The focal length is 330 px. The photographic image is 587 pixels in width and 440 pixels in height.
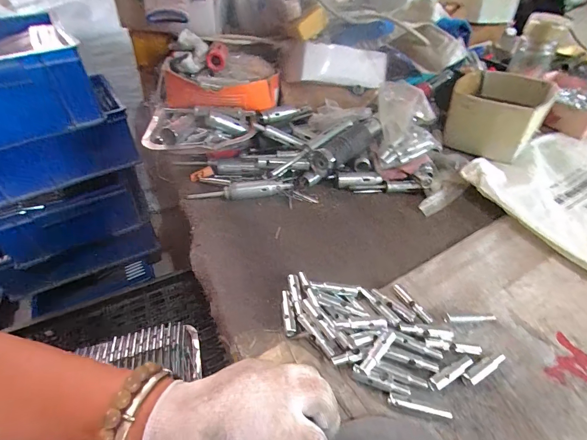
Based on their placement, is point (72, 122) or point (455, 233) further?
point (72, 122)

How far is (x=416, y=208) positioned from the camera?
19.62 inches

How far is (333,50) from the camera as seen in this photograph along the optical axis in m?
0.58

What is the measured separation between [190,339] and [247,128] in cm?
43.3

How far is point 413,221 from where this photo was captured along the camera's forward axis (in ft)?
1.57

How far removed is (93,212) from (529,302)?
0.88m

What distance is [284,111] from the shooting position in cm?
55.8

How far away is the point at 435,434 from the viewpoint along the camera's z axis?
10.49 inches

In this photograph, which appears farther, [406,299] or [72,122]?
[72,122]

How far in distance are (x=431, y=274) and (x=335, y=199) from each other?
0.583 feet

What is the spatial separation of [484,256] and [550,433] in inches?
7.86

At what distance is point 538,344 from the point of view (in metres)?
0.33

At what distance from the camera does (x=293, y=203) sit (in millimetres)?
499

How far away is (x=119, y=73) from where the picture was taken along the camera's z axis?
3.604 ft

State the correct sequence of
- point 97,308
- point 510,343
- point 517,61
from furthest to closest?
1. point 97,308
2. point 517,61
3. point 510,343

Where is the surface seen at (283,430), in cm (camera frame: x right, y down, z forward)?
(-0.6, 13.7, 21.5)

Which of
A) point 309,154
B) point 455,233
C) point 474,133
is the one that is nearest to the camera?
point 455,233

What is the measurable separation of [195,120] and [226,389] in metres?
0.45

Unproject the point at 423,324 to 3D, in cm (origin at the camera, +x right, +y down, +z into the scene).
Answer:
(13.4, 10.8, 33.9)

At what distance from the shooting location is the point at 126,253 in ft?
3.16

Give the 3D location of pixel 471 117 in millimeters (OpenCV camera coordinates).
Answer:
(307, -177, 566)

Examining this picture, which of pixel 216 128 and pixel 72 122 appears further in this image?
pixel 72 122
